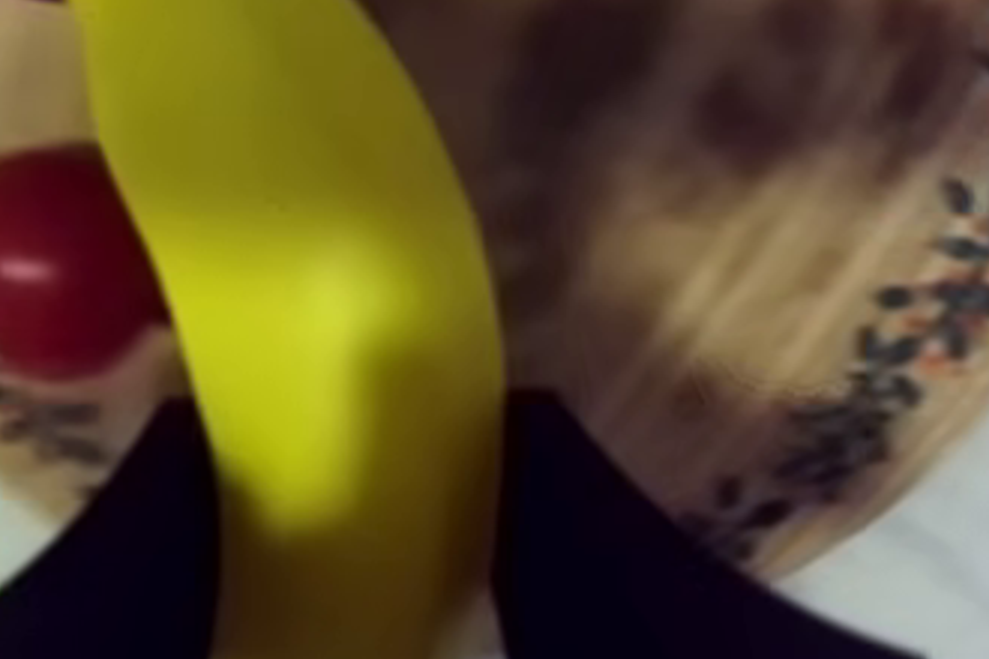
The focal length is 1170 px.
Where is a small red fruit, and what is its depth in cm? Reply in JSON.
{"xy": [49, 280], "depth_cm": 22.9}
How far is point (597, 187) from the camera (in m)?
0.24
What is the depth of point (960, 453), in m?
0.23
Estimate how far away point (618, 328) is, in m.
0.24
